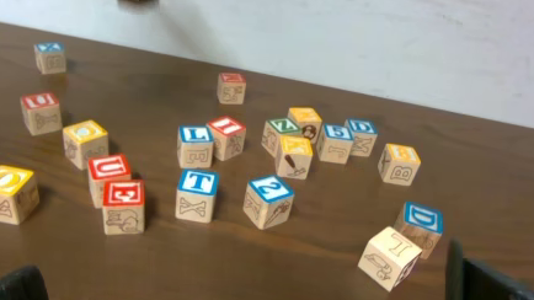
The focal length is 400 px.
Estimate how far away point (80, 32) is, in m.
0.620
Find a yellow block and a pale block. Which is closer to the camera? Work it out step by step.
Yellow block: pixel (86, 130), depth ≈ 35.9 cm
Pale block: pixel (268, 198), depth ≈ 31.8 cm
Depths: 31.8 < 35.9
Closer to the camera: pale block
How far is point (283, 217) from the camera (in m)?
0.337
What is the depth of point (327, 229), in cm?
34.2
